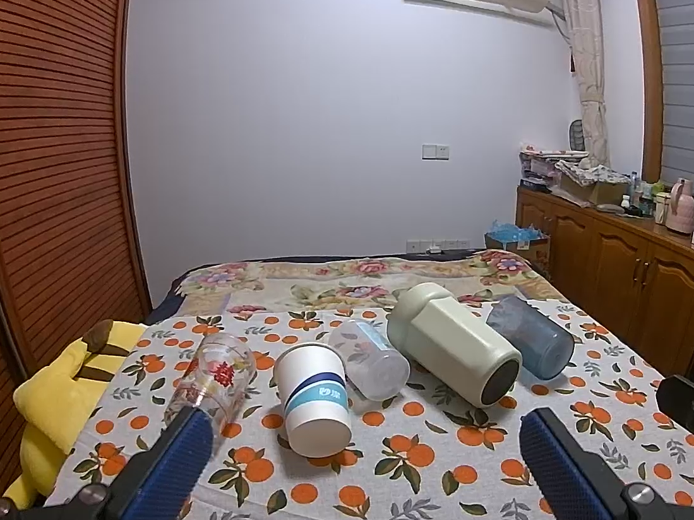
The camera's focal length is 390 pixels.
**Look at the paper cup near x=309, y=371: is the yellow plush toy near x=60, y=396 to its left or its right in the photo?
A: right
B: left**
B

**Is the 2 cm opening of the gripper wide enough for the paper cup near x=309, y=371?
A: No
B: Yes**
A

